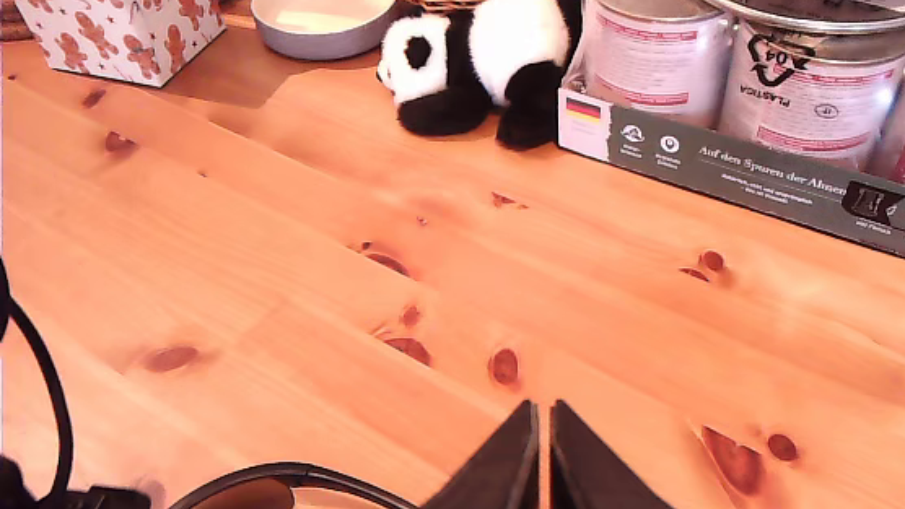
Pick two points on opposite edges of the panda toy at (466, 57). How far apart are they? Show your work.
Actual size ~ 14.2 cm
Endpoints: (381, 45), (563, 72)
Apparent size = sqrt((563 - 381)**2 + (72 - 45)**2) = 184 px
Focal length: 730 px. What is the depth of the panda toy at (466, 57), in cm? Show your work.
Distance from the camera = focal length * actual size / apparent size = 730 * 14.2 / 184 = 56.3 cm
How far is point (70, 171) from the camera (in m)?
0.534
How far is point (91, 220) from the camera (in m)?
0.499
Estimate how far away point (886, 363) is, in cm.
41.1
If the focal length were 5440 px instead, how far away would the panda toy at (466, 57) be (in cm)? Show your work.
Distance from the camera = focal length * actual size / apparent size = 5440 * 14.2 / 184 = 419.8 cm
